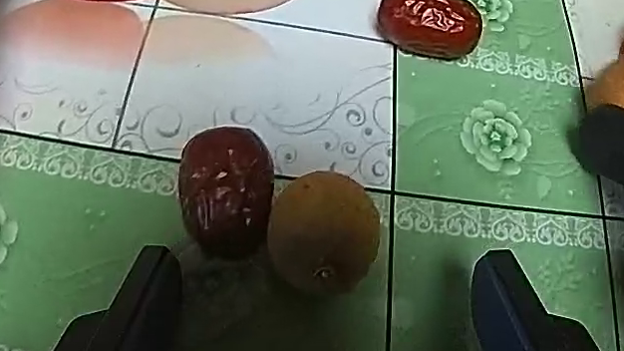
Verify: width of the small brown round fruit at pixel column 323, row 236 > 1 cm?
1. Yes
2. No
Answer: 1
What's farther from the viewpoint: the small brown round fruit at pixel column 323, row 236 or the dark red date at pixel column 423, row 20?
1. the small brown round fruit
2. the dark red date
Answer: 2
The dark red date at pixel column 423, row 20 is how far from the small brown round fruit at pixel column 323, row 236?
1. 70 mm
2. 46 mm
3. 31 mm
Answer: 1
